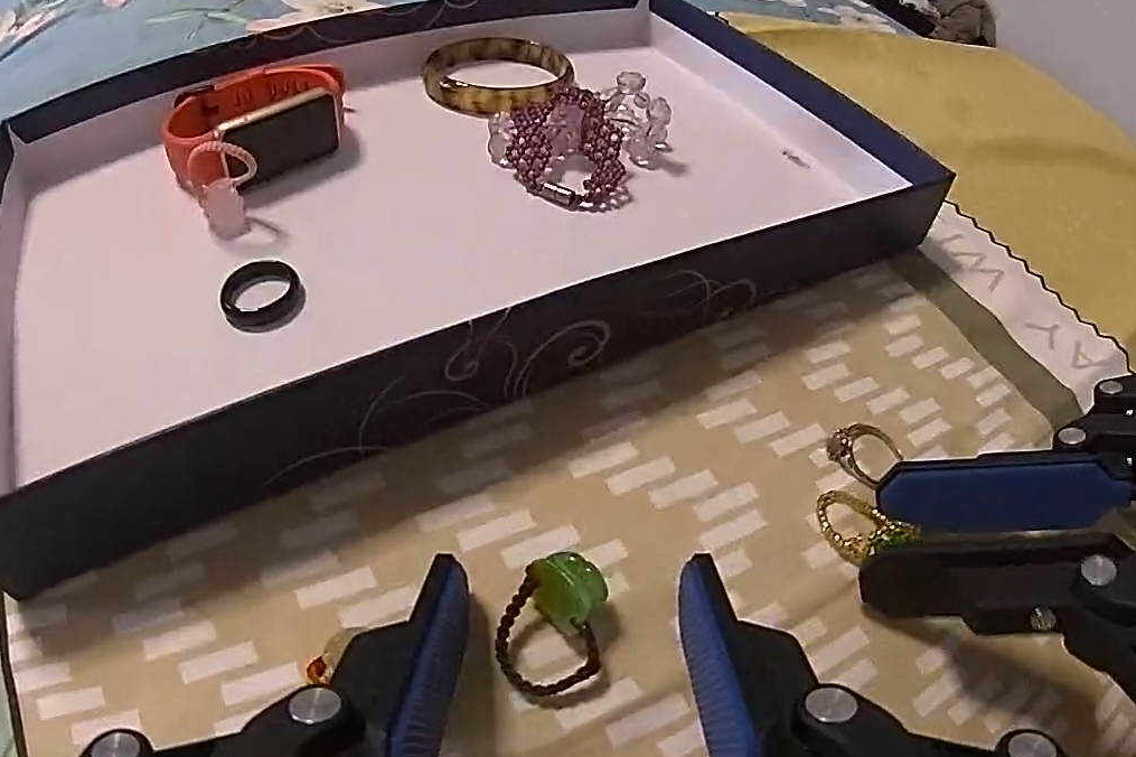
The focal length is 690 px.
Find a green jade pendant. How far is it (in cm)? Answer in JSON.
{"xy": [569, 587], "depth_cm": 12.3}
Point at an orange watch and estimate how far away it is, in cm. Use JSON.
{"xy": [259, 121], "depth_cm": 18.7}
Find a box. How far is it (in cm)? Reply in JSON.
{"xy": [103, 414], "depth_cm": 14.3}
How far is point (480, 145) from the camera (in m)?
0.232
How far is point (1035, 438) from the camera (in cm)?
17.5
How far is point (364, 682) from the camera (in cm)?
8.5
